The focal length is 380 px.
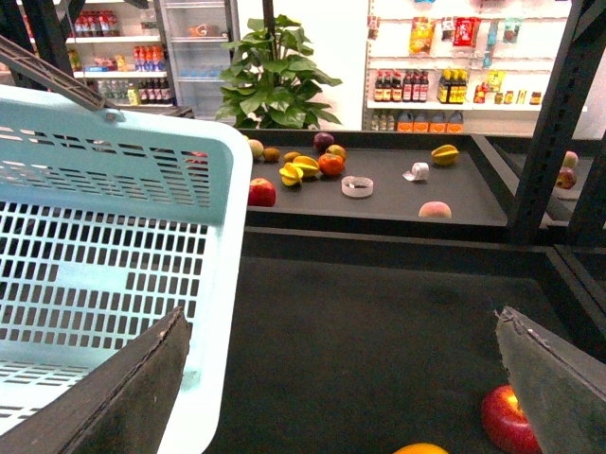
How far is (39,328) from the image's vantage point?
0.442 m

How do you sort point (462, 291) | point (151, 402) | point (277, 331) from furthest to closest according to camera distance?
1. point (462, 291)
2. point (277, 331)
3. point (151, 402)

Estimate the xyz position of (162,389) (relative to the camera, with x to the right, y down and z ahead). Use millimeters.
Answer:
(-32, 35, 84)

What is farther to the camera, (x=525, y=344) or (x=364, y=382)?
(x=364, y=382)

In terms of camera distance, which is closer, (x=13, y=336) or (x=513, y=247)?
(x=13, y=336)

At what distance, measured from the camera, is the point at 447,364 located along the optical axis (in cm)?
59.7

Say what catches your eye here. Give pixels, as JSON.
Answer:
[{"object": "red apple", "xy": [508, 420]}]

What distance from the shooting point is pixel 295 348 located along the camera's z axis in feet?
2.071

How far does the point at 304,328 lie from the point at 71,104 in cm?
49.7

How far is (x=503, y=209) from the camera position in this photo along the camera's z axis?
102.7 centimetres

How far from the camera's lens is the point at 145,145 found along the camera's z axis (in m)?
0.336

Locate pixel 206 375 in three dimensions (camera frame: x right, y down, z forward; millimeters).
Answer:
(-70, 104, 273)

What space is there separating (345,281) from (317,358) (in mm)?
206

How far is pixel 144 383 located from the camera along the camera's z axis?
77 millimetres

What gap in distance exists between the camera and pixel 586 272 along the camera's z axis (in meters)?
0.698

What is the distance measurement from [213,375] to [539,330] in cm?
23.5

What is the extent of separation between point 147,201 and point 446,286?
58.4 centimetres

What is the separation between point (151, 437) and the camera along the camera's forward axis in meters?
0.081
